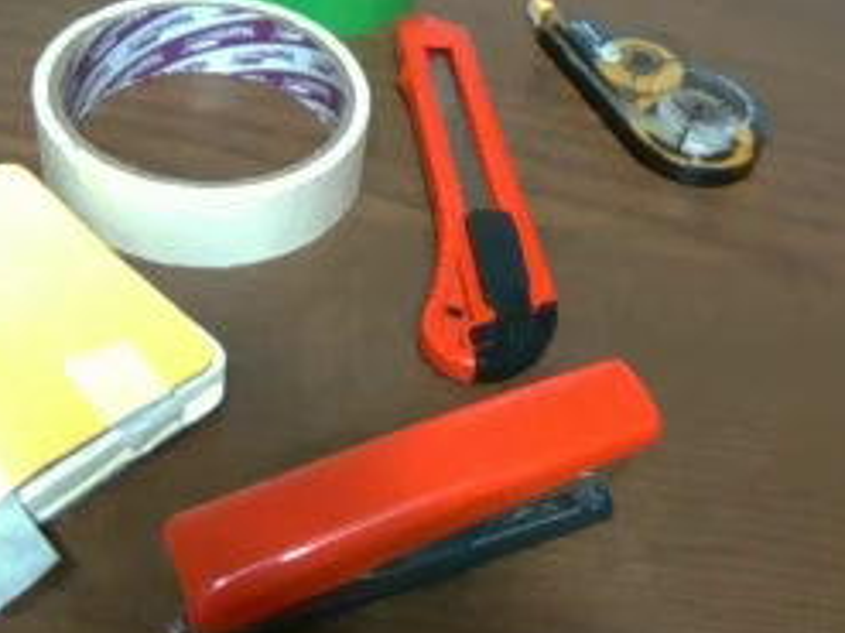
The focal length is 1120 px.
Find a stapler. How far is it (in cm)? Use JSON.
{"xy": [408, 497], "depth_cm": 23.3}
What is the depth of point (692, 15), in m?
0.413
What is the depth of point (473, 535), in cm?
24.4
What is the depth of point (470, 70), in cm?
34.2
